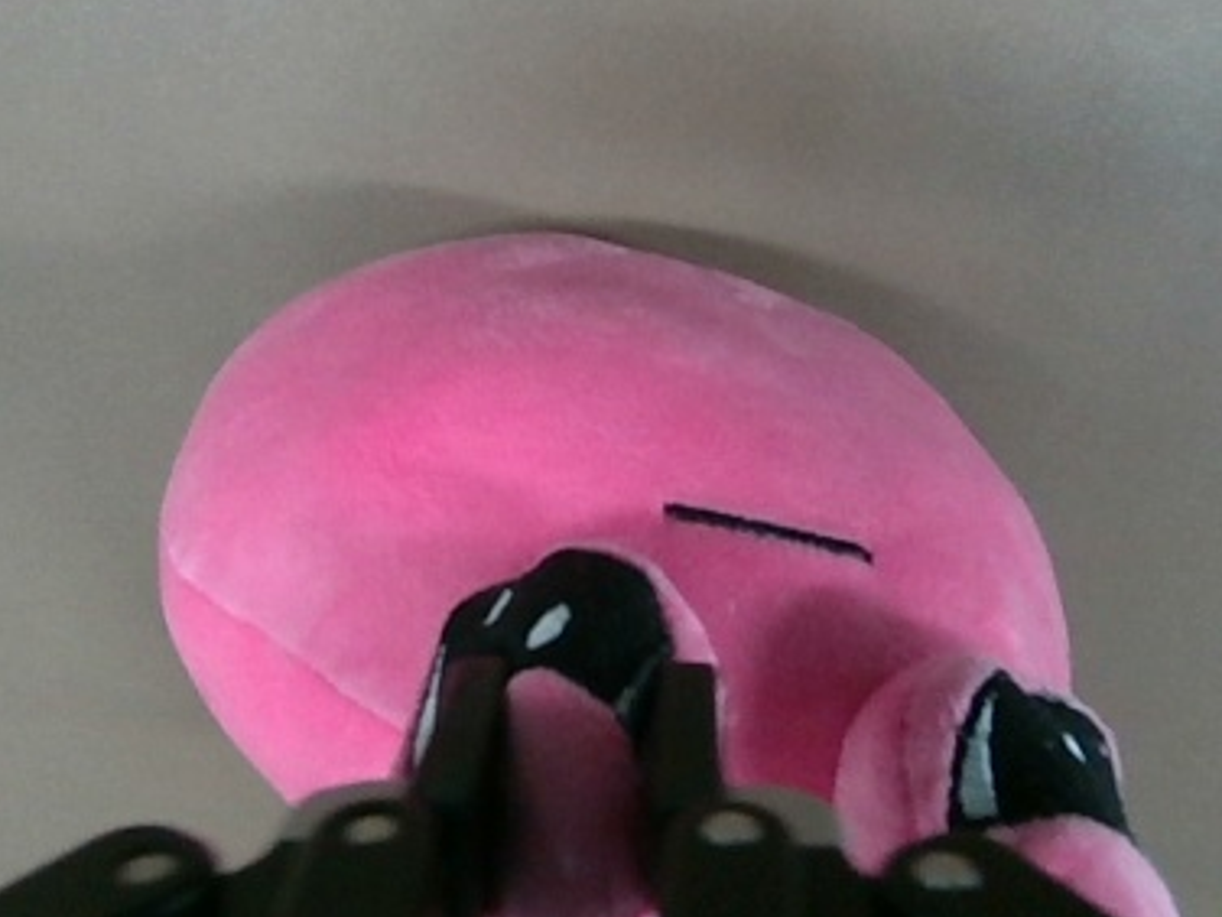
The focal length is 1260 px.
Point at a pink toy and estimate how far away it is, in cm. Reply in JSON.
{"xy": [775, 512], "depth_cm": 19.8}
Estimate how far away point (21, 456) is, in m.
0.31
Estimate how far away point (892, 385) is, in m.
0.24
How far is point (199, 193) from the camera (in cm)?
30.0
